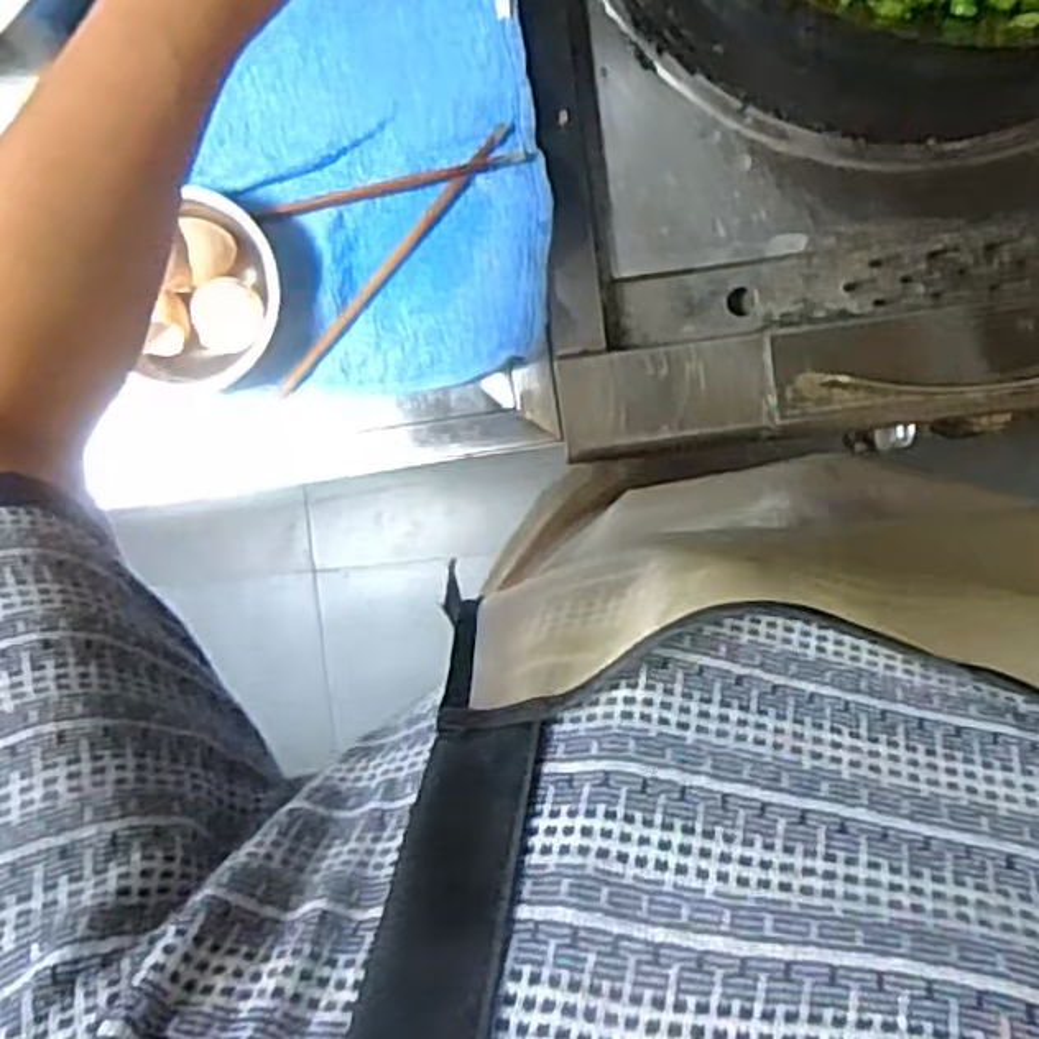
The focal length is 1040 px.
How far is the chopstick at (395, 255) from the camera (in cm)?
67.1
